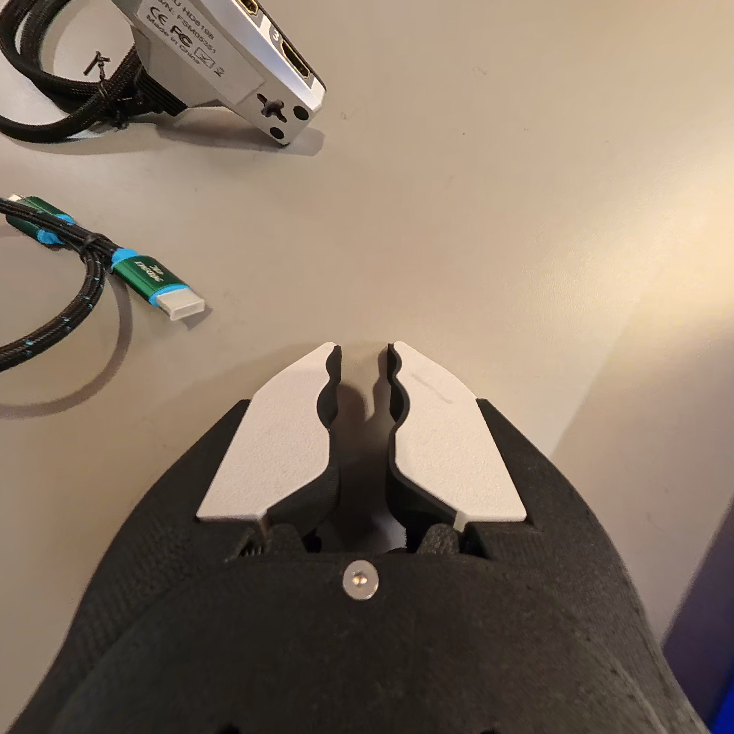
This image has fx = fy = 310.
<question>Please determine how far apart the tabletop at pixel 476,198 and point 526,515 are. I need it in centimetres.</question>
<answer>15.5 centimetres</answer>
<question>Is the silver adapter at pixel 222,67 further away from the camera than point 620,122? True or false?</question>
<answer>false</answer>
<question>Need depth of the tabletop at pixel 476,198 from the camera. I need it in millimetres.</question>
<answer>160 millimetres</answer>
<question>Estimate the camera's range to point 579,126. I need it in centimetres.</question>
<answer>16.5 centimetres</answer>
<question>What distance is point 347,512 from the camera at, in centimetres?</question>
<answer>13.5 centimetres</answer>
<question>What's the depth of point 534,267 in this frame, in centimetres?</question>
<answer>15.2 centimetres</answer>
